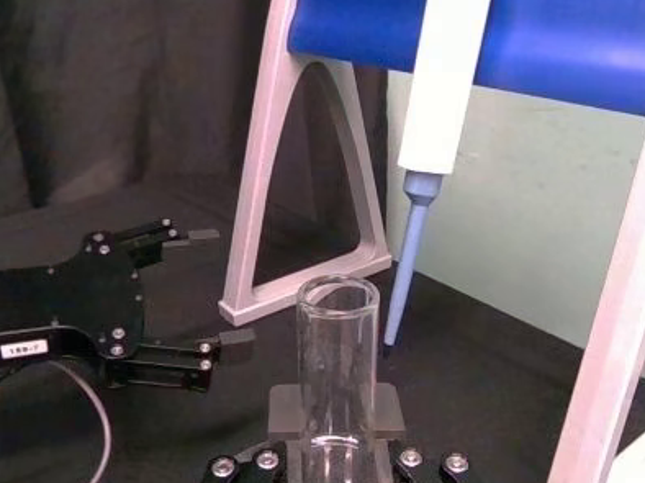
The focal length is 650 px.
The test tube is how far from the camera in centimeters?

14.3

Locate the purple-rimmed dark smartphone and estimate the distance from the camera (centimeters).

no purple-rimmed dark smartphone visible

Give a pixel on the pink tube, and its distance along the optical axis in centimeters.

no pink tube in this image

